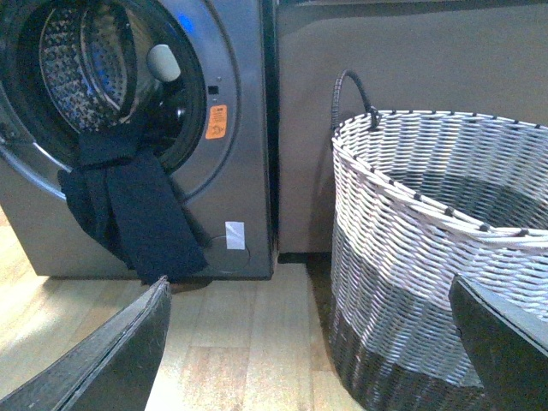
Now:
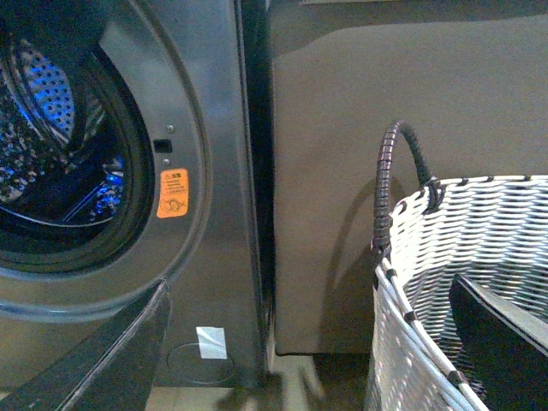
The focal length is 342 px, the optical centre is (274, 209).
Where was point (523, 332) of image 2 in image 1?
on the gripper
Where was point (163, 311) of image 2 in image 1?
on the gripper
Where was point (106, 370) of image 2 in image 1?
on the gripper
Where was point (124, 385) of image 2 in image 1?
on the gripper
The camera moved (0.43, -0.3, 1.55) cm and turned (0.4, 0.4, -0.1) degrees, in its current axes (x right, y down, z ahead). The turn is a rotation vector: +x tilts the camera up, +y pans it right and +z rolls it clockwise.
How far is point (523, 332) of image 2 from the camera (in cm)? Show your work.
Match in image 1: it moves with the camera, so can't triangulate
Depth ≈ 7.3 cm
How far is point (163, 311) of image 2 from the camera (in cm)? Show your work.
Match in image 1: it moves with the camera, so can't triangulate
Depth ≈ 9.8 cm
